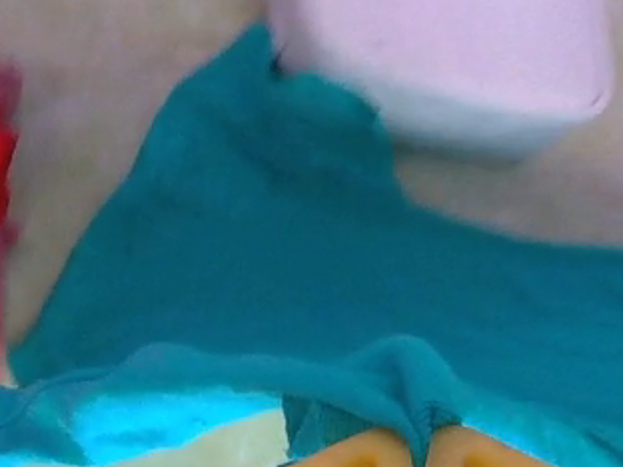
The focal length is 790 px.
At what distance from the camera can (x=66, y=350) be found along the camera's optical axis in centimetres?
42.5

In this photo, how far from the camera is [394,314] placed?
0.46m

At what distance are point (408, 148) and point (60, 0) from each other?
24.6 centimetres

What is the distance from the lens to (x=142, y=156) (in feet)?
1.55

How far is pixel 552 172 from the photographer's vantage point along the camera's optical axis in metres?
0.59

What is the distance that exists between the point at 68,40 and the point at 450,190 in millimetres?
270

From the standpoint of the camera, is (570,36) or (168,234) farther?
(570,36)

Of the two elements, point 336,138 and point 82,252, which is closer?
point 82,252

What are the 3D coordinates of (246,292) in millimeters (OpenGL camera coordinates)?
(-34, -32, -443)

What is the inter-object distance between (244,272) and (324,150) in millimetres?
93

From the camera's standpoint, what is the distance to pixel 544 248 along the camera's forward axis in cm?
52.1

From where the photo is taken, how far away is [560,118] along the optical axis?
19.51 inches

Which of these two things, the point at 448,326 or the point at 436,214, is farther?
the point at 436,214

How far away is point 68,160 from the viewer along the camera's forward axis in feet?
1.57

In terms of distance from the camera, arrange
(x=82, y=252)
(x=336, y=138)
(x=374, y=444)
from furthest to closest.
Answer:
(x=336, y=138) → (x=82, y=252) → (x=374, y=444)

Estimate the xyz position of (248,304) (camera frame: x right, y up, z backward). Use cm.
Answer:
(-3.3, -3.8, -43.9)

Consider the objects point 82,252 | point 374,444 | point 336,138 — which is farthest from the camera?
point 336,138

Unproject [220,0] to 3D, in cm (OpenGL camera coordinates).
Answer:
(-6.1, 15.9, -53.8)

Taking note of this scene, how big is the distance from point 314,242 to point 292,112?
0.266ft

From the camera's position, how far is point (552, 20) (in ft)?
1.67

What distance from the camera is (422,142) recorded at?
0.54 metres

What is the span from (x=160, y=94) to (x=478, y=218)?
0.764 feet

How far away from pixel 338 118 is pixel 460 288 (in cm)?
12.9
